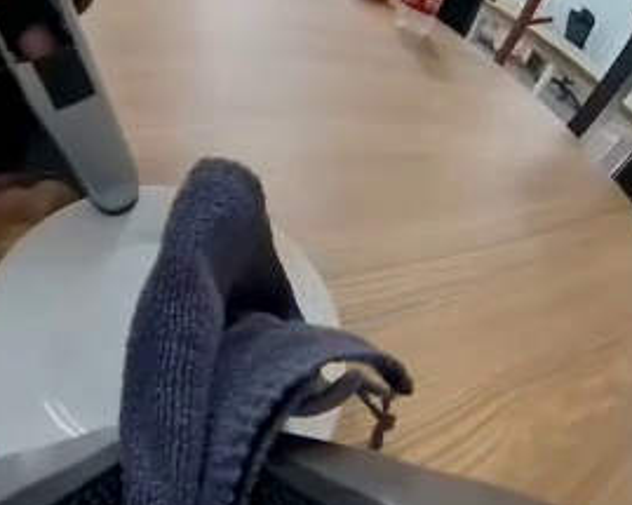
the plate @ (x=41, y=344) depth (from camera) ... 0.110 meters
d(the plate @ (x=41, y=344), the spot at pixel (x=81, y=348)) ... 0.017 meters
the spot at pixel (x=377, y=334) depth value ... 0.181 meters
